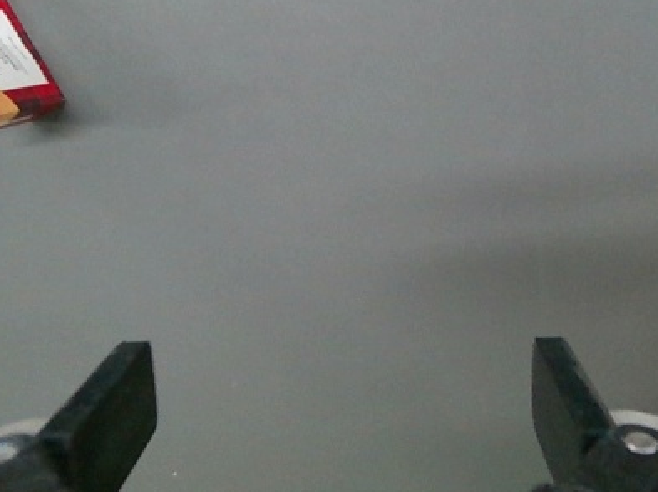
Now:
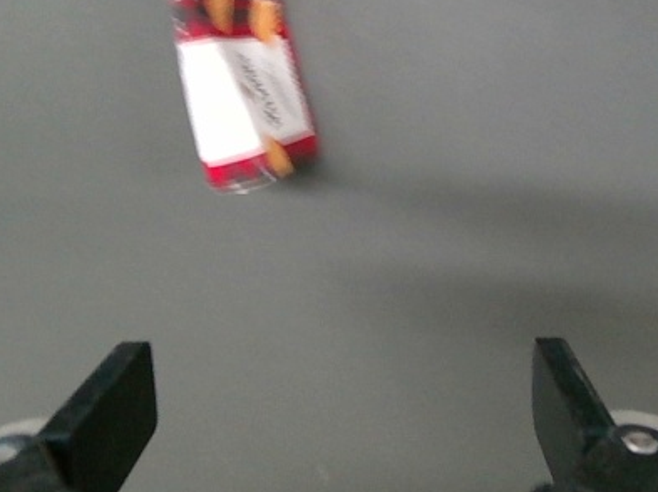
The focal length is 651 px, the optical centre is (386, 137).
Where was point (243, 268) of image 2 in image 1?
[31, 215]
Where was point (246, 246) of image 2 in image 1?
[28, 196]
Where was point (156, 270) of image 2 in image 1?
out of view
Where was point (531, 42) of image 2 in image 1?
out of view
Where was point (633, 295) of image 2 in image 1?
[342, 148]
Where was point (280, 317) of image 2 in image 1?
[73, 247]
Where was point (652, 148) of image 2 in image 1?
[320, 26]
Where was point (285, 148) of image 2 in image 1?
[10, 95]
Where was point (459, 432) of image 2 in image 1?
[245, 300]
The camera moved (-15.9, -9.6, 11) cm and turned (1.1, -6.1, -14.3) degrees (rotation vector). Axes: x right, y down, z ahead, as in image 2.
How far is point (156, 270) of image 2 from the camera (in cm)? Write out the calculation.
Same point in image 1: out of view, so can't triangulate
Depth by eye ≈ 53.3 cm
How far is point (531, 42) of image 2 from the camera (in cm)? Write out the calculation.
Same point in image 1: out of view, so can't triangulate
Depth by eye ≈ 45.9 cm
